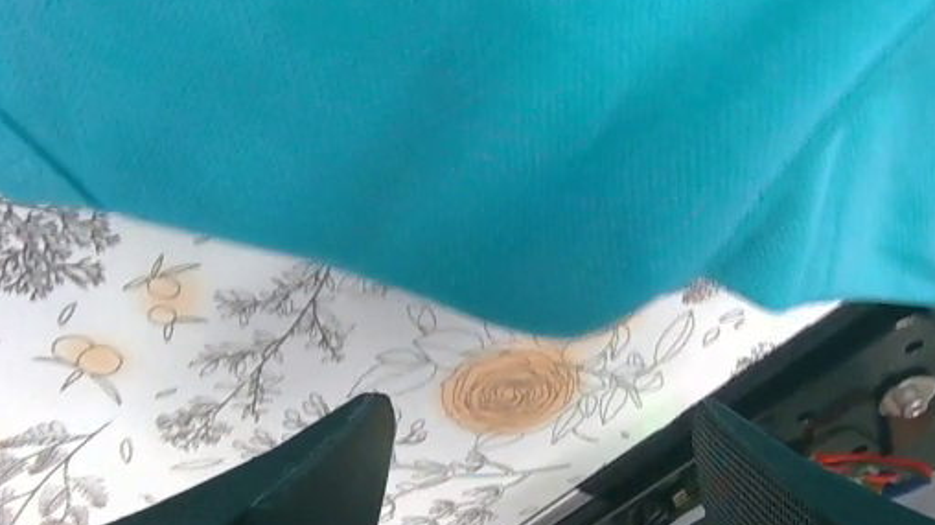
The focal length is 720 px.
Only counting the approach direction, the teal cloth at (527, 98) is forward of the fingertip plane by 4.1 centimeters.
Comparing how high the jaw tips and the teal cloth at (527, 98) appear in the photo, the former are lower.
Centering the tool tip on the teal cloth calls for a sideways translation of 0.2 centimeters left.
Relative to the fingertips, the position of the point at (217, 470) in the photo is lower.
